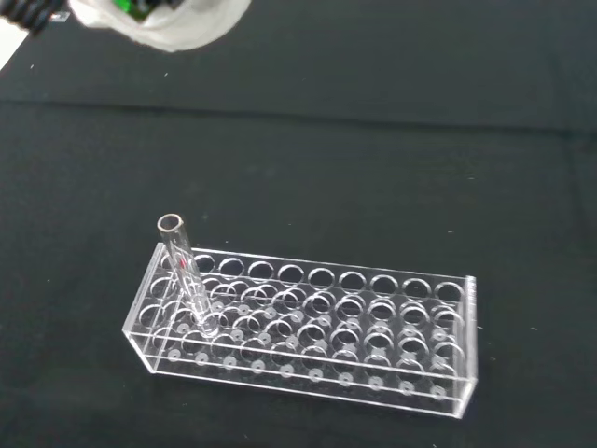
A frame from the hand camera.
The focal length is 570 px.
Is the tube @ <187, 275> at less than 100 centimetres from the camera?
yes
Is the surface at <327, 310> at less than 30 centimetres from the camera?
no
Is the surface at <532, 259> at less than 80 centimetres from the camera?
yes
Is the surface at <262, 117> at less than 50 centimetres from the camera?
no
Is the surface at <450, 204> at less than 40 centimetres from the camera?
no
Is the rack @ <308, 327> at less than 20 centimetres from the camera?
no
